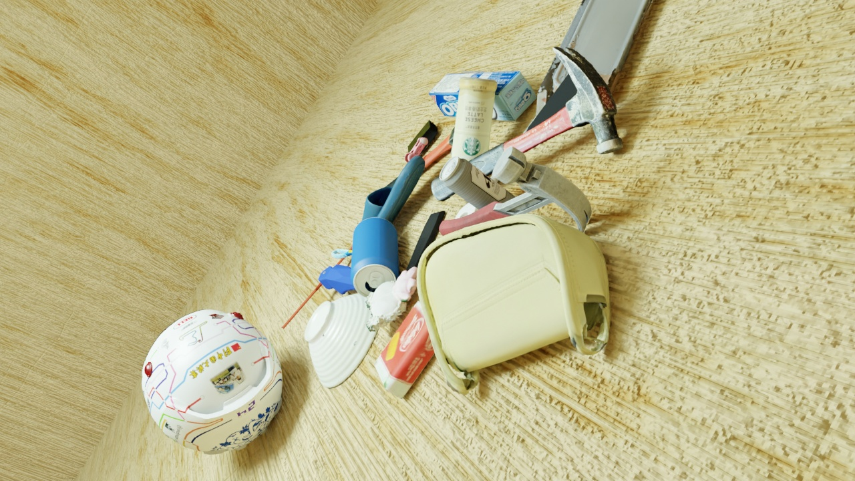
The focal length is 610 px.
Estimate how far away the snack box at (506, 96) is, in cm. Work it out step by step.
Edge pixels: (430, 95), (534, 91)
Real span ≈ 17.3 cm
Apparent span = sqrt((534 - 430)^2 + (95 - 91)^2) = 104 px
Depth = focal length * real span / apparent span = 610 * 17.3 / 104 = 101.5 cm
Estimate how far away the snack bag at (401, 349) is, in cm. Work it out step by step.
Edge pixels: (419, 301), (398, 397)
Real span ≈ 13.1 cm
Apparent span = sqrt((419 - 398)^2 + (397 - 301)^2) = 98 px
Depth = focal length * real span / apparent span = 610 * 13.1 / 98 = 81.5 cm
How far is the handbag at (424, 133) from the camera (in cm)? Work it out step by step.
Edge pixels: (433, 123), (408, 152)
Real span ≈ 8.1 cm
Apparent span = sqrt((433 - 408)^2 + (152 - 123)^2) = 38 px
Depth = focal length * real span / apparent span = 610 * 8.1 / 38 = 130.0 cm
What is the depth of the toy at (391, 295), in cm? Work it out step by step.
Edge pixels: (416, 267), (369, 329)
Real span ≈ 12.0 cm
Apparent span = sqrt((416 - 369)^2 + (329 - 267)^2) = 78 px
Depth = focal length * real span / apparent span = 610 * 12.0 / 78 = 93.8 cm
